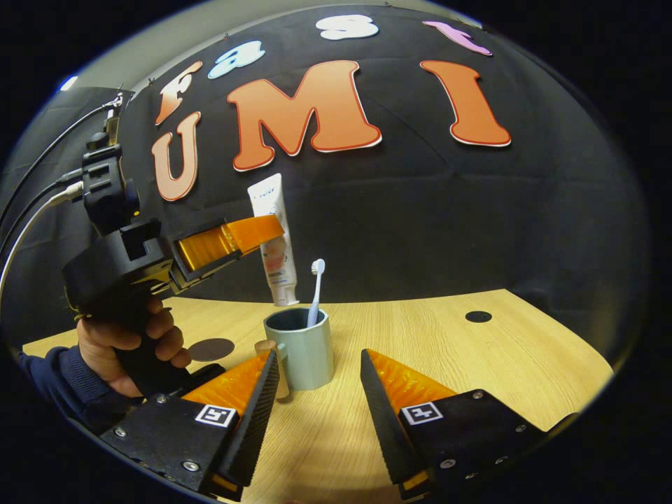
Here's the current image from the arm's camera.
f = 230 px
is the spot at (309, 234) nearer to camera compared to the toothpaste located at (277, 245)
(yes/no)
no
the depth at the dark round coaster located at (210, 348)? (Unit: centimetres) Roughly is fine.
29 centimetres
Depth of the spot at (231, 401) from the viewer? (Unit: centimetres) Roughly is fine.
7 centimetres
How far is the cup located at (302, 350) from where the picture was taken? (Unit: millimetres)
205 millimetres
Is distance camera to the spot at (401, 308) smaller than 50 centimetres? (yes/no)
yes
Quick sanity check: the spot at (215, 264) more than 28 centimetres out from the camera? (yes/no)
no
